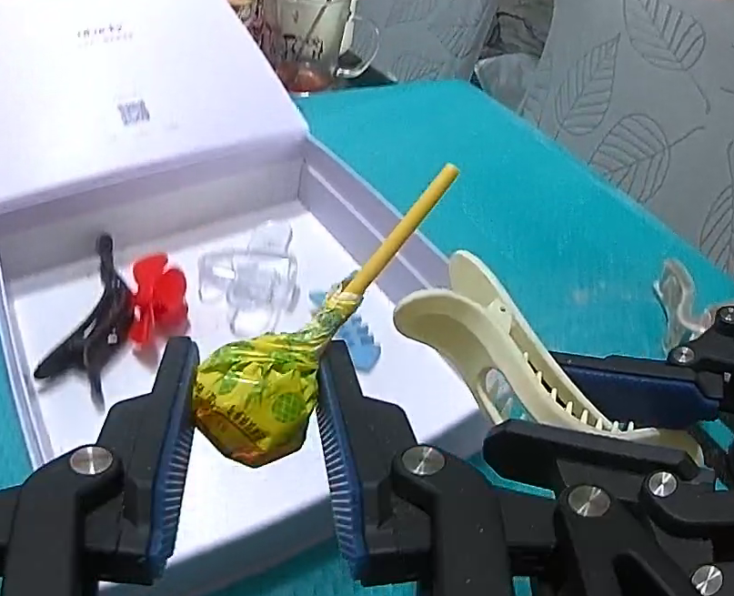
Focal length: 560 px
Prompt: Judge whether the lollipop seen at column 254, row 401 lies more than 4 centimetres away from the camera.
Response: Yes

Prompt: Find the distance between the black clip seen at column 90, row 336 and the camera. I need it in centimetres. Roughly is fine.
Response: 26 centimetres

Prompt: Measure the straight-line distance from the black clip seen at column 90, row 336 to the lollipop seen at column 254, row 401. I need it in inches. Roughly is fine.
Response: 8 inches

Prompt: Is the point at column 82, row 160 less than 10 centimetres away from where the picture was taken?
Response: No

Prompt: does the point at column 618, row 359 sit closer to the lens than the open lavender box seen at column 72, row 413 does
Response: Yes

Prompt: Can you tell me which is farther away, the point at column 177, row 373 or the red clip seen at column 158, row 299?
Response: The red clip seen at column 158, row 299

